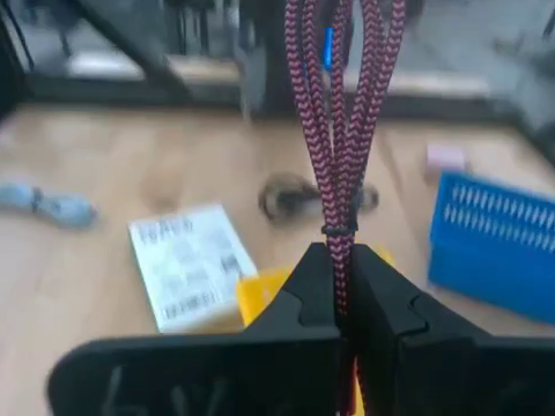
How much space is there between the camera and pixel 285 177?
432mm

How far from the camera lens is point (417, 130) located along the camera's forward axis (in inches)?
21.02

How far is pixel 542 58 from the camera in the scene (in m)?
3.28

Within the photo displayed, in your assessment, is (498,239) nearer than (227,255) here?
No

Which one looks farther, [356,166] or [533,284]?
[533,284]

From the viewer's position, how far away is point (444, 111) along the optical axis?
55.1cm

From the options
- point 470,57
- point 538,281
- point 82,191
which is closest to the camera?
point 538,281

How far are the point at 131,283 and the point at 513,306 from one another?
315mm

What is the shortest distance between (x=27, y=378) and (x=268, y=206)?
229 mm

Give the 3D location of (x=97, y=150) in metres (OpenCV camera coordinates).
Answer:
(-0.207, -0.066, 0.455)

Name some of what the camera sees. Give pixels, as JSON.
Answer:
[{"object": "dark-red cord", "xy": [339, 231]}, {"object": "black cord", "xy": [312, 198]}]

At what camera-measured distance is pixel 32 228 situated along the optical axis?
1.171ft

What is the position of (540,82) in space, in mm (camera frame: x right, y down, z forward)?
(2320, -1109, 3101)

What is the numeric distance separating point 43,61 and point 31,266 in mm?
369

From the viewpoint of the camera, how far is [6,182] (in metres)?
0.40

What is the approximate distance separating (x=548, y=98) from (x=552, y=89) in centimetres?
24.6

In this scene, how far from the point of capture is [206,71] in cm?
62.0

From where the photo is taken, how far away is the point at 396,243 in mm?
358
